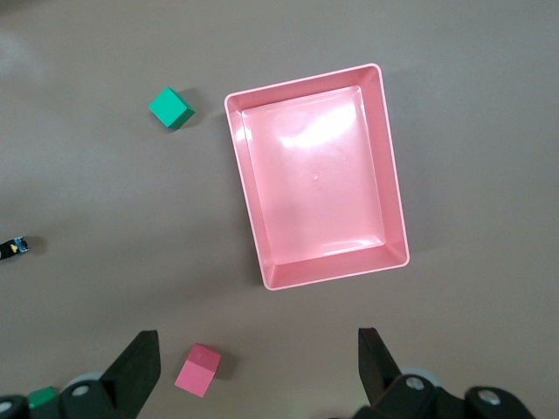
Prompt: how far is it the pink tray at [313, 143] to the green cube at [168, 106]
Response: ~25.8 cm

